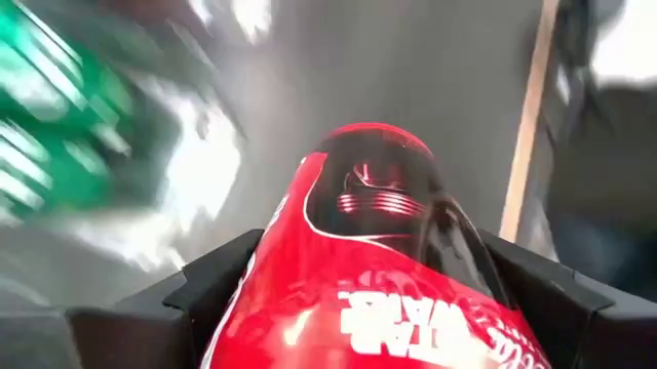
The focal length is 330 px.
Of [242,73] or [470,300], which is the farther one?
[242,73]

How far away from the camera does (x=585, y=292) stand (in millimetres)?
65

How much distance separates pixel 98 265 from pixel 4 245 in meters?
0.073

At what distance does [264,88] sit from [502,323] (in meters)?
0.263

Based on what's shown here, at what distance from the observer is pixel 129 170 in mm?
271

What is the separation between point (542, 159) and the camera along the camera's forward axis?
0.300 m

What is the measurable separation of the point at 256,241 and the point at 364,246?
0.120 feet

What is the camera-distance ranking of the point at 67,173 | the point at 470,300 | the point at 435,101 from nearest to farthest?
the point at 470,300
the point at 67,173
the point at 435,101

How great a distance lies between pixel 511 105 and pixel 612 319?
0.948ft

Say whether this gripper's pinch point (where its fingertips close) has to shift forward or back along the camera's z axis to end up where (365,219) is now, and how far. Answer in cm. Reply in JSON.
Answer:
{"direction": "back", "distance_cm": 3.6}

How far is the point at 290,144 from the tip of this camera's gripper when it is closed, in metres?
0.188

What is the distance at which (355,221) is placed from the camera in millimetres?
73

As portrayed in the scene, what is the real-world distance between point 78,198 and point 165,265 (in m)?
0.087

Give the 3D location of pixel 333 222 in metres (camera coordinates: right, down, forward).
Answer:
(0.000, 0.008, 0.074)

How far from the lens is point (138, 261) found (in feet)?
0.884

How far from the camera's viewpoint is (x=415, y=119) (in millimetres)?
293

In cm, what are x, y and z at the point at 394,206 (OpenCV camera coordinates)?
(1.5, 0.4, 7.7)

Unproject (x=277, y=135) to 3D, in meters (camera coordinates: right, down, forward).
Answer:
(-0.046, -0.044, 0.282)

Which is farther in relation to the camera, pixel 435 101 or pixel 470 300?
pixel 435 101

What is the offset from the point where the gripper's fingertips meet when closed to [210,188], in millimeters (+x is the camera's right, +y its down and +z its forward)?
(-111, -19, 167)

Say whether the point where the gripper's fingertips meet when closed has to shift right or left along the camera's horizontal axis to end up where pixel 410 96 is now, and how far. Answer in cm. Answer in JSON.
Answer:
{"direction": "right", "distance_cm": 5.9}

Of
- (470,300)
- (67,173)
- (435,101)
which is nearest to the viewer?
(470,300)

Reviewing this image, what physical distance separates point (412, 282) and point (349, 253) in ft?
0.043

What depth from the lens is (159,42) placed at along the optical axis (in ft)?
0.905

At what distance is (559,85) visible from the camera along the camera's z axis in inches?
11.75

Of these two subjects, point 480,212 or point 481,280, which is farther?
point 480,212

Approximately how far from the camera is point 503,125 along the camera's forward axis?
299 mm
